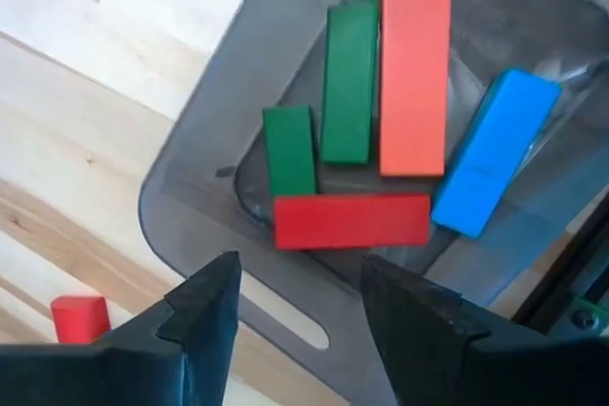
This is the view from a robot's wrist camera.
Shifting the gripper to the camera's right: is that moving closer to the orange-red bar near [415, 18]?
yes
If we cropped this photo down to only its right half, would the blue bar near [521, 97] still be in it?
yes
If x were measured rightward from the left edge, which of the blue bar near [521, 97] and the image centre would have the higher x, the centre or the object?
the object
Using the usual image convention with the origin at the top-left corner, which has a greater row index: the red block near [323, 221] or the orange-red bar near [415, 18]?
the red block
Scanning this photo from top to bottom, which do you reach first, the red block near [323, 221] or the orange-red bar near [415, 18]?
the orange-red bar
Would it be a mistake to describe the red block near [323, 221] as being to the right of the orange-red bar near [415, 18] in this photo?
yes
